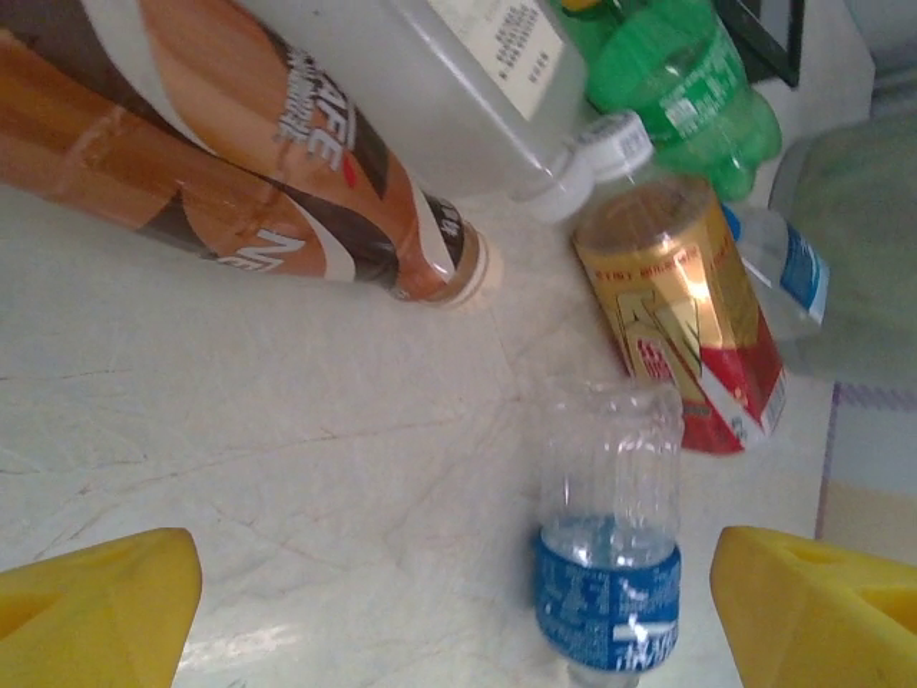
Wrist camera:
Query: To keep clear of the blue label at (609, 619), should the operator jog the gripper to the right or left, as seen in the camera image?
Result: left
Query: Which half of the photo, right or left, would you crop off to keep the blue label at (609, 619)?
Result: left
